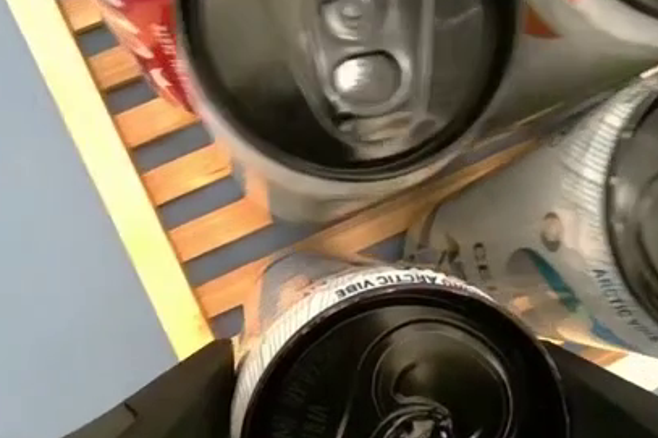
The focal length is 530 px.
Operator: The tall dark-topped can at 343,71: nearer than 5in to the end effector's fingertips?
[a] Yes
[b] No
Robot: a
